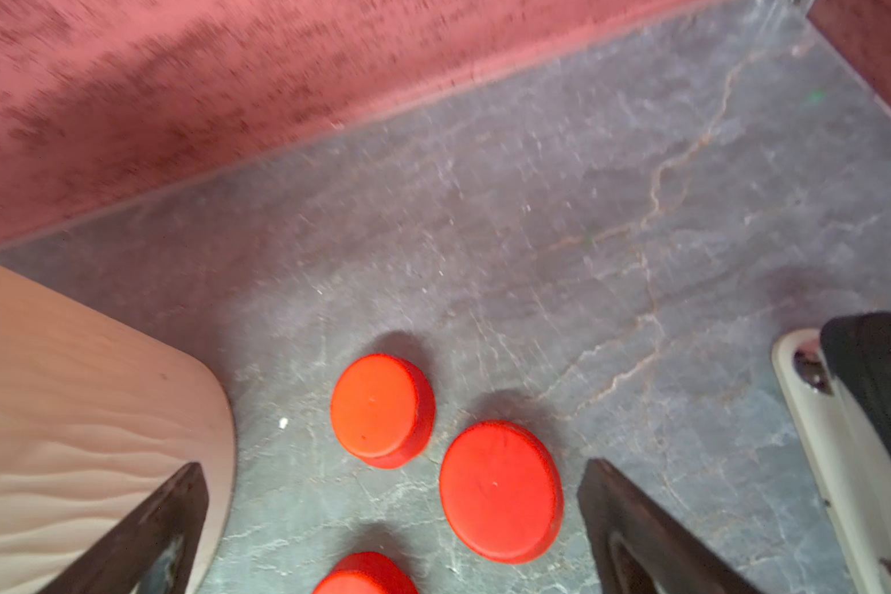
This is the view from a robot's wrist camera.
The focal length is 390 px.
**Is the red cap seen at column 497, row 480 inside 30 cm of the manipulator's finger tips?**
Yep

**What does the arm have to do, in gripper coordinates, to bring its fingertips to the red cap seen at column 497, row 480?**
Right 6.0 cm, down 10.9 cm and forward 8.3 cm

